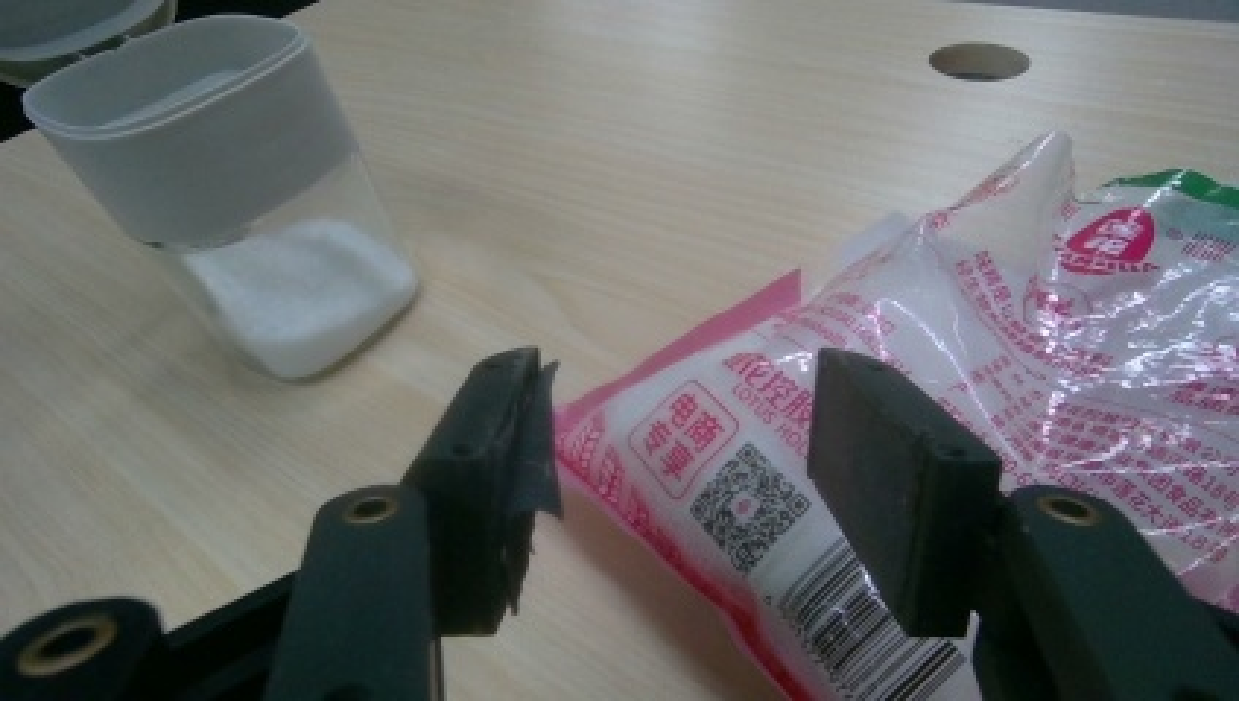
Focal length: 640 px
Prompt: Tell me how wide the container at [235, 191] is. Use inches. No need to be exact.
Response: about 3 in

Prompt: Give the pixel coordinates of the bag.
Response: [1027, 334]

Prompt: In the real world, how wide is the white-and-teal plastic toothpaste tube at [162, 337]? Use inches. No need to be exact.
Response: not in this picture

